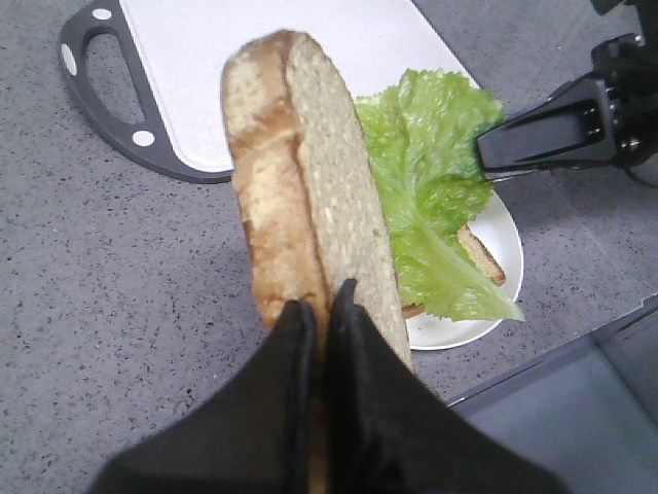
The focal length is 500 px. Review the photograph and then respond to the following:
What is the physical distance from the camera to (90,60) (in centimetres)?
42.1

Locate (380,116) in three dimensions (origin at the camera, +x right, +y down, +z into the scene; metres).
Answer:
(0.033, -0.070, 0.331)

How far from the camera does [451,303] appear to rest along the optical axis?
31.6cm

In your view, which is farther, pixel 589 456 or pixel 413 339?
pixel 589 456

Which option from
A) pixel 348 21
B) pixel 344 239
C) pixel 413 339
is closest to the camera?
pixel 344 239

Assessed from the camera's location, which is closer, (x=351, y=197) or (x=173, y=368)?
(x=351, y=197)

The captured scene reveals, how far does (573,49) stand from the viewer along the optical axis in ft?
1.940

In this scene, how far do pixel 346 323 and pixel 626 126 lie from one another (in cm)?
25.7

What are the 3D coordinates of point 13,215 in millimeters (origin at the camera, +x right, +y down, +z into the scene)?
(-205, -6, 329)

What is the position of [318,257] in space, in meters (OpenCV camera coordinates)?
(-0.003, 0.008, 0.120)

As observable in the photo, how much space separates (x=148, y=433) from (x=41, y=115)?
0.250m

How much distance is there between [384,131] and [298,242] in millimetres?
225

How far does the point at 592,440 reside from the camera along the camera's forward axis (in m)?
1.117

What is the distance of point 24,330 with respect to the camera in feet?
0.955

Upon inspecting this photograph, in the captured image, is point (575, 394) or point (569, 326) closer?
point (569, 326)

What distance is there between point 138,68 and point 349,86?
18.2 centimetres

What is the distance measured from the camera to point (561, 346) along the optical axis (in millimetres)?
363

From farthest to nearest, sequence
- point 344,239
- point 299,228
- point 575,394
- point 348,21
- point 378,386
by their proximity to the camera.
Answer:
point 575,394 → point 348,21 → point 344,239 → point 299,228 → point 378,386

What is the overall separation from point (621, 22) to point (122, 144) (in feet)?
2.083

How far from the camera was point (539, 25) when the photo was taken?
60.8 centimetres

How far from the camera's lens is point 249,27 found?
482 millimetres

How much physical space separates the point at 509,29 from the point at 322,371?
1.899ft

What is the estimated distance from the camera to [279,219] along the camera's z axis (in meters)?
0.121
